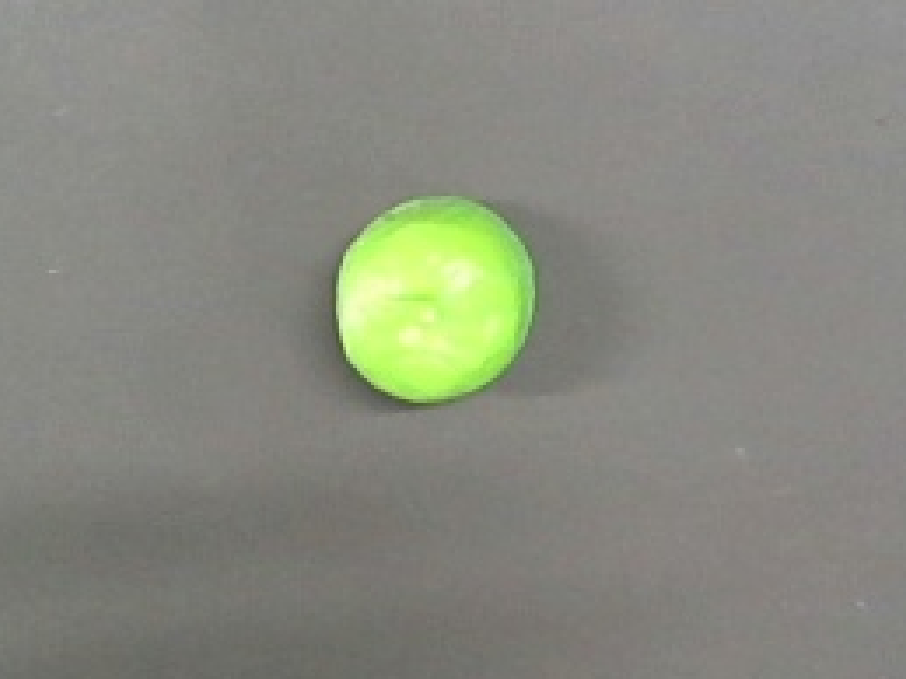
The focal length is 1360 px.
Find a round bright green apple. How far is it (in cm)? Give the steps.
Position in the image: (435, 285)
Endpoints: (435, 197), (435, 400)
Size in the image = 400 - 197 = 203 px
Physical size ≈ 7.5 cm
Distance from the camera = focal length × physical size / size in the image = 1360 × 7.5 / 203 = 50.2 cm
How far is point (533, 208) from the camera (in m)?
0.55
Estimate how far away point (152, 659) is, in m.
0.59
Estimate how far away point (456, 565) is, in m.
0.58
